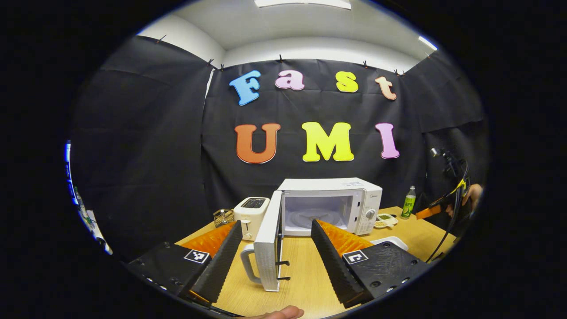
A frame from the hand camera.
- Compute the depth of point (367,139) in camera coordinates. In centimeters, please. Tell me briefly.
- About 81.7 cm from the camera.
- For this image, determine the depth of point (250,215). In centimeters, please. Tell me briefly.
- 46.0 cm from the camera.
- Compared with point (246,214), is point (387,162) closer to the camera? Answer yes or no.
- No
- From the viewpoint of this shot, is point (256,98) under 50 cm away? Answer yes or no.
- No
